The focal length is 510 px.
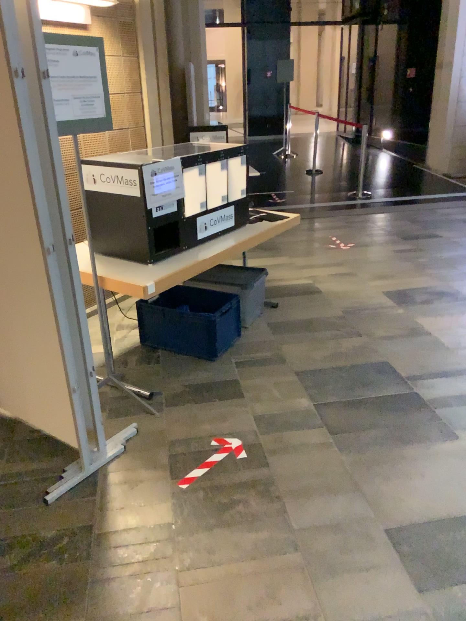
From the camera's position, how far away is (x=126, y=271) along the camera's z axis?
2621mm

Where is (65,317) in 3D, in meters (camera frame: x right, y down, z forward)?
(-0.67, 0.06, 2.07)

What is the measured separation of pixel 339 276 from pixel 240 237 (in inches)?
65.1

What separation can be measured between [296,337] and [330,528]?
167 centimetres

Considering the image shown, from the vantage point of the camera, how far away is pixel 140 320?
3.40 metres

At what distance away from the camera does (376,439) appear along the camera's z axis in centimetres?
247

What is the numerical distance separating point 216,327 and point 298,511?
1.40 meters

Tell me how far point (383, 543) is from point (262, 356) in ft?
5.05

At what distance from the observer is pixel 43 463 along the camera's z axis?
2377 mm

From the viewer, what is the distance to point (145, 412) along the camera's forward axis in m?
2.75

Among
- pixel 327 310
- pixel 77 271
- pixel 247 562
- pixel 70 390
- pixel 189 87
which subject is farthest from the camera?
pixel 189 87

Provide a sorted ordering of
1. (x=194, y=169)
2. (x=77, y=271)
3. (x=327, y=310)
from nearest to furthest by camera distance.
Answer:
(x=77, y=271)
(x=194, y=169)
(x=327, y=310)

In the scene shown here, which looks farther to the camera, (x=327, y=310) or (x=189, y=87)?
(x=189, y=87)

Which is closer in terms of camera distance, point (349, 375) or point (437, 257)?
point (349, 375)

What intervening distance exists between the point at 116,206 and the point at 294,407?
1.42 metres

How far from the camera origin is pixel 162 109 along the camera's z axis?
4281 millimetres

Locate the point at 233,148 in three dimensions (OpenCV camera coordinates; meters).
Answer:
(0.01, -0.99, 3.28)

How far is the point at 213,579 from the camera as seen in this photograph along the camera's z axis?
179cm

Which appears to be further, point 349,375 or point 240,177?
point 240,177

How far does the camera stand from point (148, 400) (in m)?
2.83

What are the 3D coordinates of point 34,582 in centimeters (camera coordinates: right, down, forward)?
(-69, 98, 180)

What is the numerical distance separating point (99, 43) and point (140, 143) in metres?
1.88

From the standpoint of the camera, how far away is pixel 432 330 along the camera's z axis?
3537mm
